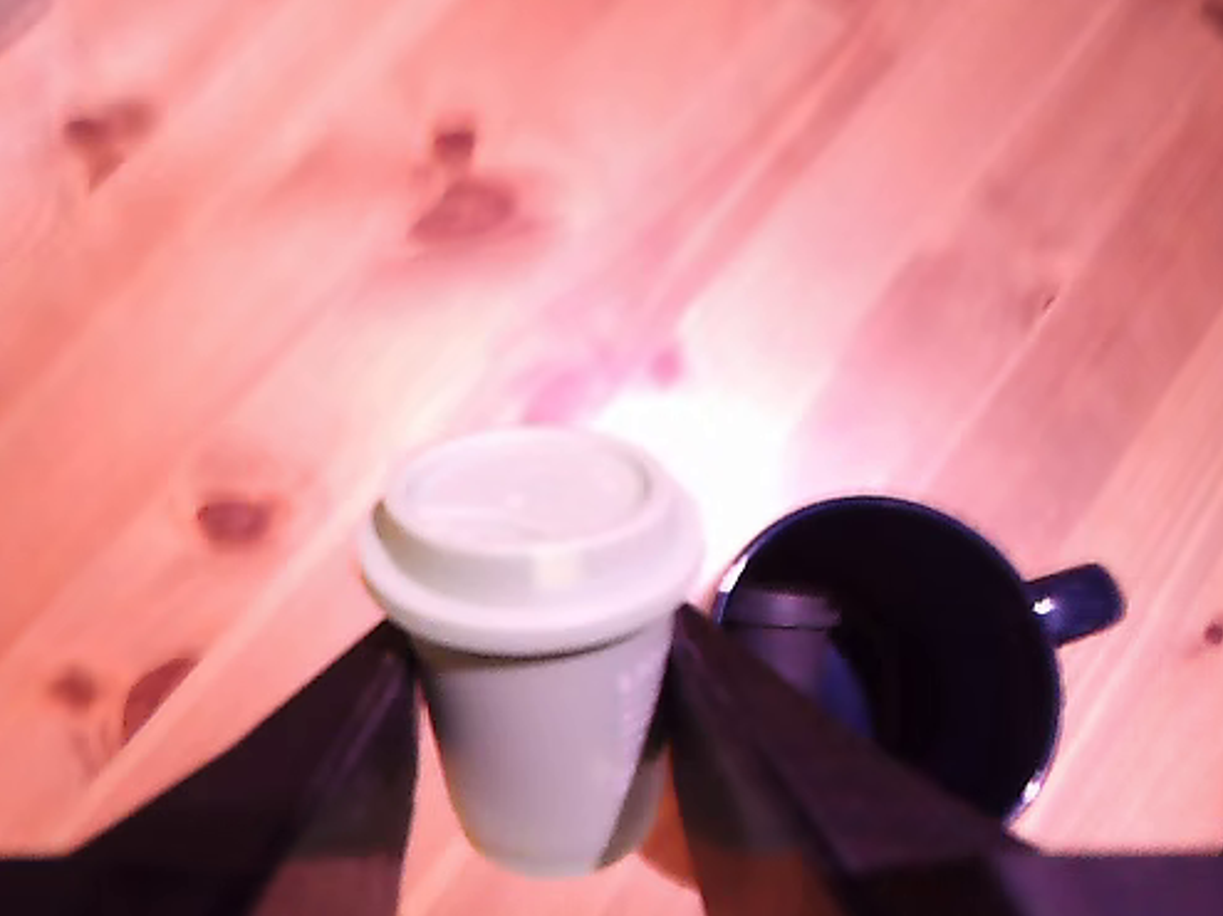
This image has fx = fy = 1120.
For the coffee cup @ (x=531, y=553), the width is 30 mm.
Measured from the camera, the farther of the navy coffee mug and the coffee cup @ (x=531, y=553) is the navy coffee mug.
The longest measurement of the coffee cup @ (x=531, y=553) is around 48 mm.
